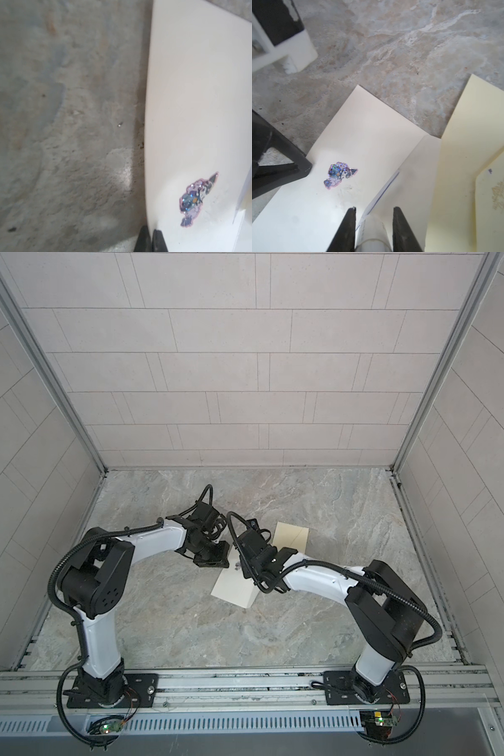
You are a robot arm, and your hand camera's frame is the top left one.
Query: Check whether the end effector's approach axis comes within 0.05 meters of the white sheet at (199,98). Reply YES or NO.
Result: NO
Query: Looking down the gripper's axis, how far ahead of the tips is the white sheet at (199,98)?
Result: 0.024 meters
